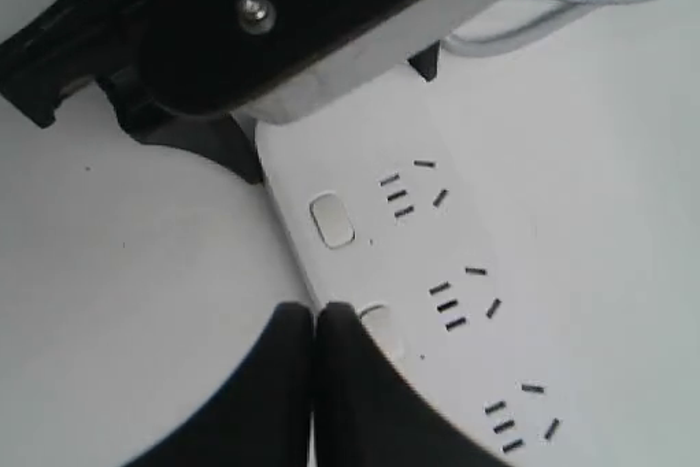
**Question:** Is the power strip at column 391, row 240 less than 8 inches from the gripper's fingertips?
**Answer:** yes

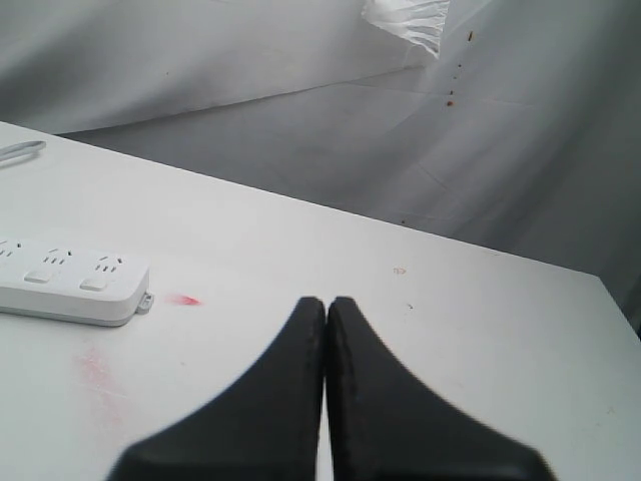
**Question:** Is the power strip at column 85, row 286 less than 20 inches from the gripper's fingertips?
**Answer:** yes

